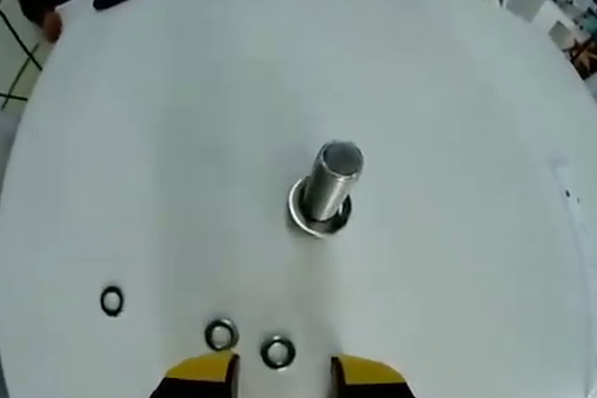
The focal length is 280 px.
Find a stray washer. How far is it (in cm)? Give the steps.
Position in the image: (219, 325)
Endpoints: (204, 334), (238, 334)
Apparent size = 238 - 204 = 34 px
True size ≈ 1.9 cm
Distance = focal length * true size / apparent size = 280 * 1.9 / 34 = 15.6 cm
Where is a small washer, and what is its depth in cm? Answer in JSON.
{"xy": [276, 342], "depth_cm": 14.7}
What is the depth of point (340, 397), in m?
0.078
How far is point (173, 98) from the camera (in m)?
0.190
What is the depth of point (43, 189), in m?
0.170
